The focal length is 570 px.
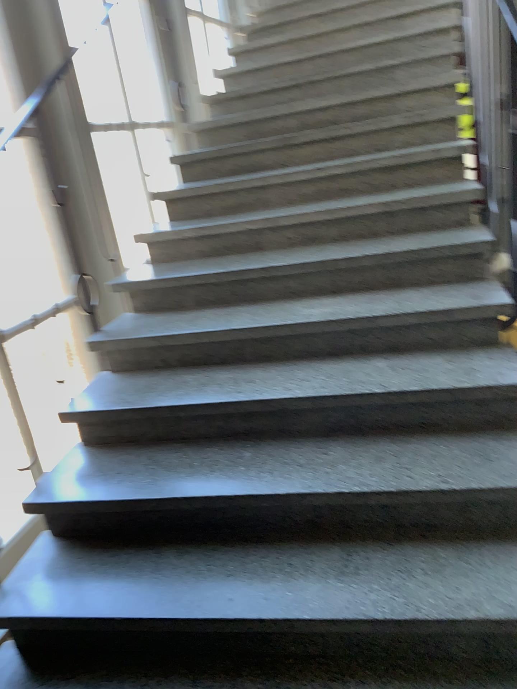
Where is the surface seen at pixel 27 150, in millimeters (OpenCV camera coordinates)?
(-1141, -923, 2848)

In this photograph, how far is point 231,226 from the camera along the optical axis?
9.00ft

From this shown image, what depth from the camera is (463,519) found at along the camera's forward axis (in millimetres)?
1637

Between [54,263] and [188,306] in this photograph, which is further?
[54,263]

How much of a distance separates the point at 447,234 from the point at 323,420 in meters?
1.04

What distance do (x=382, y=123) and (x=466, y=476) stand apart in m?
2.02

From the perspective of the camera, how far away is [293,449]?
1878 mm

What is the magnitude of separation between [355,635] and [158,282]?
64.8 inches

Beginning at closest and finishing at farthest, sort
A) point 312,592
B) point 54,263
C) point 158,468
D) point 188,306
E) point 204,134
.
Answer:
point 312,592 → point 158,468 → point 188,306 → point 54,263 → point 204,134

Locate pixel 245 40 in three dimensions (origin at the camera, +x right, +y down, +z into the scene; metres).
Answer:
(-0.09, -2.13, 4.12)

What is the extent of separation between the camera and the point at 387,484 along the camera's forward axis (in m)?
1.62

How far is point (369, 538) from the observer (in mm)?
1652

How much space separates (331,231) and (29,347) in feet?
4.78

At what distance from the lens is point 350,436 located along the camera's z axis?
6.22 ft

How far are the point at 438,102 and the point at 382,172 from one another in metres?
0.60

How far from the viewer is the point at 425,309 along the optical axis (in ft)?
6.64

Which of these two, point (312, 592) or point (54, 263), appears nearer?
point (312, 592)

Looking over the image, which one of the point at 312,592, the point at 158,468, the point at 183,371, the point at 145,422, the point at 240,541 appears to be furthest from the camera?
the point at 183,371

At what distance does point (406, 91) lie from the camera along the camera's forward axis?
3.13 meters

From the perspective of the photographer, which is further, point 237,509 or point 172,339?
point 172,339

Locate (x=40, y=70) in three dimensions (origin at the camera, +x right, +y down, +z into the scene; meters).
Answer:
(-1.05, -1.30, 2.79)

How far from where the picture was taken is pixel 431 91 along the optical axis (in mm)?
3072

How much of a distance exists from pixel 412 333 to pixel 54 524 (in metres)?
1.39
